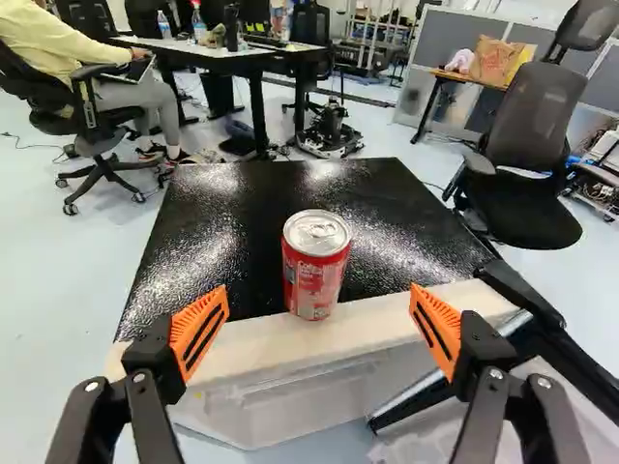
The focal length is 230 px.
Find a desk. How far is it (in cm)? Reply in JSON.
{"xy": [220, 53], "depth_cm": 139.2}
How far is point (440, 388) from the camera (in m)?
0.413
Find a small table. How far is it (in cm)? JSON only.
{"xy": [471, 80], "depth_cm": 218.1}
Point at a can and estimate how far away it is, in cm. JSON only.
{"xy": [315, 275], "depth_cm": 18.6}
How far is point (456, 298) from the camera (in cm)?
27.3
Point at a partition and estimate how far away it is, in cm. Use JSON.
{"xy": [441, 39], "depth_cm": 242.1}
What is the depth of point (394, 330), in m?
0.238
